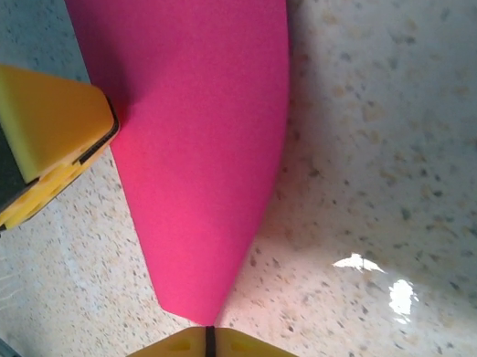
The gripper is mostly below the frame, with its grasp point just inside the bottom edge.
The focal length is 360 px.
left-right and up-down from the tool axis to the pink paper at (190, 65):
Left 7 mm, up 64 mm.
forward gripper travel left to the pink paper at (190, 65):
57 mm.
